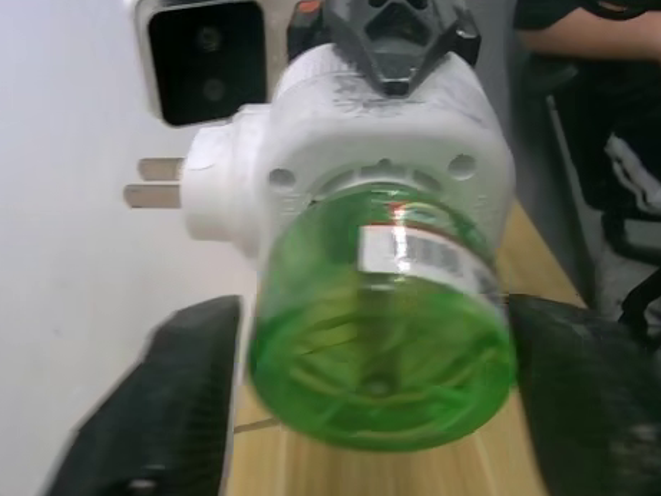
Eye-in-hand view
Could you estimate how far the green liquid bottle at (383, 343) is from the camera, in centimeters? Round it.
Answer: Approximately 8 cm.
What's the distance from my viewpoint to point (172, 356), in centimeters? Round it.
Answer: Roughly 8 cm from the viewpoint.
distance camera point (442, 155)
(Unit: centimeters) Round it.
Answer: Maybe 11 cm.
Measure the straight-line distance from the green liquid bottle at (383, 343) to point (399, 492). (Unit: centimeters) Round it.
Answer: Best guess: 29 cm.
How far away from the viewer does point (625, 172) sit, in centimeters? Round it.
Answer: 85 cm or so.
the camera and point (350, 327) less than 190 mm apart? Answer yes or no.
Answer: yes
